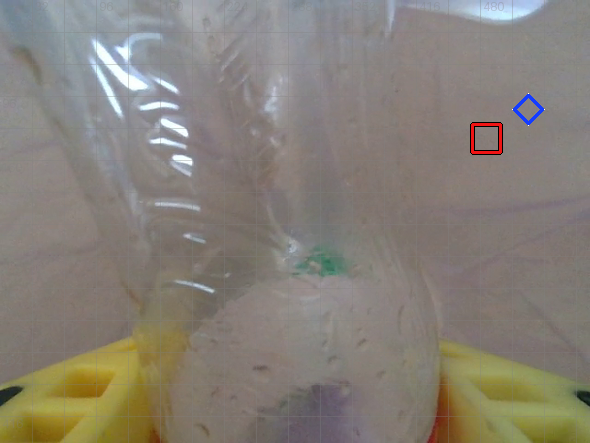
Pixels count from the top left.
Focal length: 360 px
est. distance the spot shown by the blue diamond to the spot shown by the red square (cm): 2.4
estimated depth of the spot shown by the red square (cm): 15.6
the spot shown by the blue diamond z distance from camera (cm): 13.3
